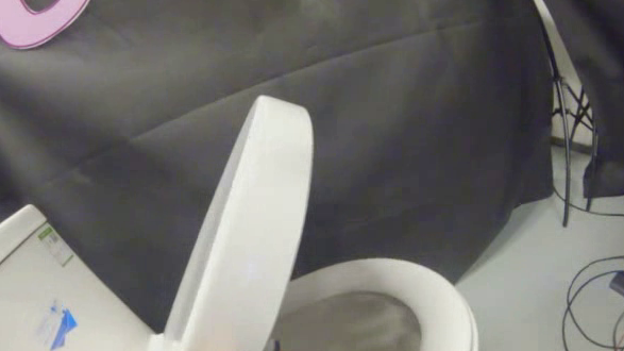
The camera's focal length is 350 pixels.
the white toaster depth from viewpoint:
Not in view.
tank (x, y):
<14, 330>
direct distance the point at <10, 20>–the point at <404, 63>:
84.6 cm.
